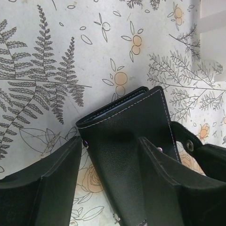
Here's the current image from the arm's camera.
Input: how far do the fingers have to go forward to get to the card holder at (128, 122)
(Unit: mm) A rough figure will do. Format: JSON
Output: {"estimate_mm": 11}
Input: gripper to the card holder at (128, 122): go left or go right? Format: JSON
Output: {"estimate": "right"}
